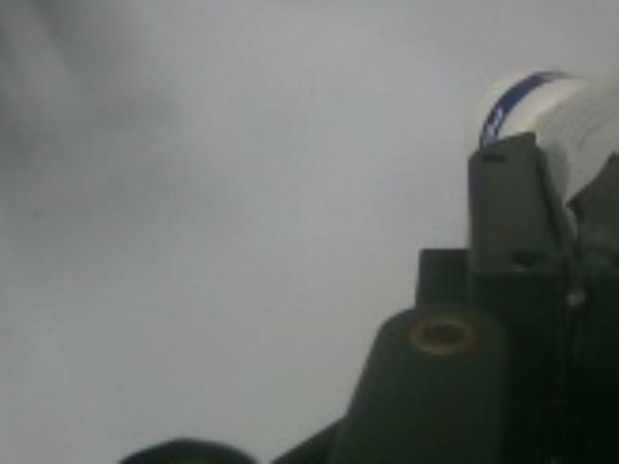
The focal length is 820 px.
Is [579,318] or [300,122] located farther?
[300,122]

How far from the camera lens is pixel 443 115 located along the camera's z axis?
7.40 inches

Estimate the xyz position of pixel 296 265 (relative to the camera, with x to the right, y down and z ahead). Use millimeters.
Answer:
(-2, 7, 186)

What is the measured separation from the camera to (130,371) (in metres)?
0.191

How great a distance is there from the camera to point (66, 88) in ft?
0.758

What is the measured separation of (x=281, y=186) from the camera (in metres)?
0.196

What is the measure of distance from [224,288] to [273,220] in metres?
0.018

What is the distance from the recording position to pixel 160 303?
195 millimetres

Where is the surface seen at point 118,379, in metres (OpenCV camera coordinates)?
(-0.040, 0.031, 0.191)

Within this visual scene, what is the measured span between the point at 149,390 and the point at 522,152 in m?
0.107

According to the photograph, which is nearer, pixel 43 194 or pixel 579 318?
pixel 579 318

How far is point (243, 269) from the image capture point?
0.191m

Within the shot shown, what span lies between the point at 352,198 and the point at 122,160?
62mm

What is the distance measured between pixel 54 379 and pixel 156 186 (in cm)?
4.8

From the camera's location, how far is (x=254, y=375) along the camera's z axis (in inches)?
7.09

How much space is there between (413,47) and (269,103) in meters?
0.038

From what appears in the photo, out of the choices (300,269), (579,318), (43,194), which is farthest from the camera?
(43,194)

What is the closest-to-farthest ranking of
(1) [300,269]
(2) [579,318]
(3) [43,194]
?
(2) [579,318]
(1) [300,269]
(3) [43,194]

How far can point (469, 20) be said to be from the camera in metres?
0.195

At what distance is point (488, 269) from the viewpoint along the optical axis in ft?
0.258

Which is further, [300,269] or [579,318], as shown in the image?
[300,269]

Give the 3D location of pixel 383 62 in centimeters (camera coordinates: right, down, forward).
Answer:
(1.8, -4.2, 19.9)
